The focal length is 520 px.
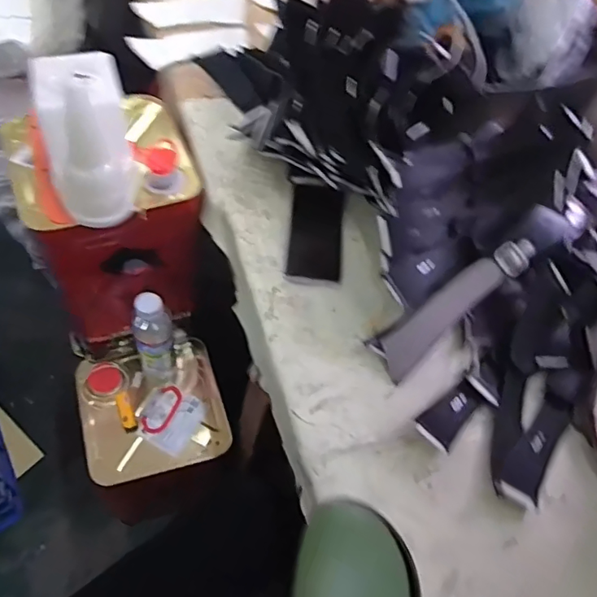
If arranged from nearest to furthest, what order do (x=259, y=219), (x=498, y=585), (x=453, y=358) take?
(x=498, y=585) < (x=453, y=358) < (x=259, y=219)

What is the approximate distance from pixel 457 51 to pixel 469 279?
334 millimetres

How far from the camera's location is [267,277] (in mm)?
660

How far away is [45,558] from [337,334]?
0.88 m

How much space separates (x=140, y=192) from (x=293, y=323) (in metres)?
0.29

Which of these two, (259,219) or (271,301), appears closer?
(271,301)

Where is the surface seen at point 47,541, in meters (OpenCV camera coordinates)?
(-0.541, 0.524, 1.056)

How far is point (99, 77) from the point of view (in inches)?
24.23

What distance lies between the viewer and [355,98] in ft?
2.30

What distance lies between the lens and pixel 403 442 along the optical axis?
21.50 inches

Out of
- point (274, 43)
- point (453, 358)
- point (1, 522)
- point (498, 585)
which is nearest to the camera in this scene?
point (498, 585)

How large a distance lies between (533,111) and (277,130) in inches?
13.62

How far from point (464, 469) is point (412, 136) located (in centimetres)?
40.6

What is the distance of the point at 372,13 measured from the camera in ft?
2.19

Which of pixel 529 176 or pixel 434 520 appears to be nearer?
pixel 434 520

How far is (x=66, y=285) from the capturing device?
78.2 centimetres

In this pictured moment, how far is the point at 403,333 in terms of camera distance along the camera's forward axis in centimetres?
60.8

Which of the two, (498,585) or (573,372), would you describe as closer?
(498,585)

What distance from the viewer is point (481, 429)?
568mm

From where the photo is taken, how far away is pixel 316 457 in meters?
0.53

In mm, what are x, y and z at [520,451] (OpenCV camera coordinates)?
(237, 164, 563)

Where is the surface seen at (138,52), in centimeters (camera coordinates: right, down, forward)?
(-27.1, -41.4, 87.4)

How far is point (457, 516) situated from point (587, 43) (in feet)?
2.14
